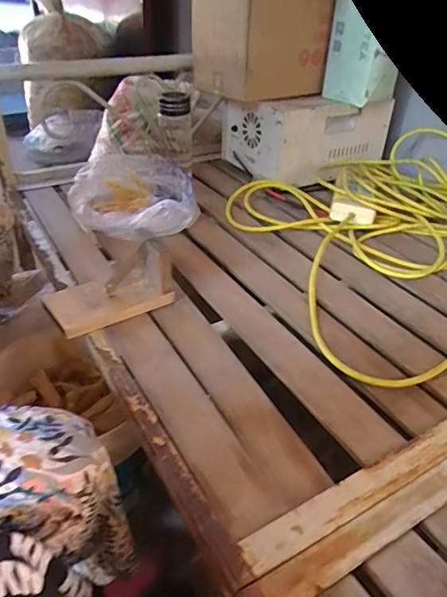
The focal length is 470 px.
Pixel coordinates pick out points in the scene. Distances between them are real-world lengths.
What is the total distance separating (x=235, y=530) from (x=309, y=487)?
0.293ft

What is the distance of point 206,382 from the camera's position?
550 mm

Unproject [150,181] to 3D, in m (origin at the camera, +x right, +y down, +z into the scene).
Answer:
(-0.151, -0.244, 0.982)

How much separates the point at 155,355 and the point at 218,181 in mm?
615

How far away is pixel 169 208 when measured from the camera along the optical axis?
2.651 ft

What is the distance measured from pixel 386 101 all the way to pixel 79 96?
1.169m

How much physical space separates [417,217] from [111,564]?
0.728m

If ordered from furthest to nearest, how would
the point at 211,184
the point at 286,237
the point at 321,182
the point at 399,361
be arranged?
the point at 211,184
the point at 321,182
the point at 286,237
the point at 399,361

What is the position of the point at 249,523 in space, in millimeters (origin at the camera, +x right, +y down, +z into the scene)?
(23, 201, 422)

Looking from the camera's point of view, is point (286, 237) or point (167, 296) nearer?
point (167, 296)

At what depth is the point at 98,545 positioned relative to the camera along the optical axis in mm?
530

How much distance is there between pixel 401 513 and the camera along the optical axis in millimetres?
432

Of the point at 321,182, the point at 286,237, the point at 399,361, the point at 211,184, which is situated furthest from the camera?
the point at 211,184

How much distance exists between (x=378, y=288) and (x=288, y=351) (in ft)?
0.737

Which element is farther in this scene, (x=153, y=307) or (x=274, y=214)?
(x=274, y=214)

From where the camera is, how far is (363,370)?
22.84 inches

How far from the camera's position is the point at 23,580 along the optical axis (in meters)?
0.336

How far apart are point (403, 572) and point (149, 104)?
1059mm

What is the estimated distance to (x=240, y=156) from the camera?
1.080 meters

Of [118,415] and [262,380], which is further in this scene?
[262,380]

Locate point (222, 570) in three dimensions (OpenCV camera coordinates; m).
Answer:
(-0.001, 0.224, 0.389)

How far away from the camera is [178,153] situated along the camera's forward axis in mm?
1018

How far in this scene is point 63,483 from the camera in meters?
0.383
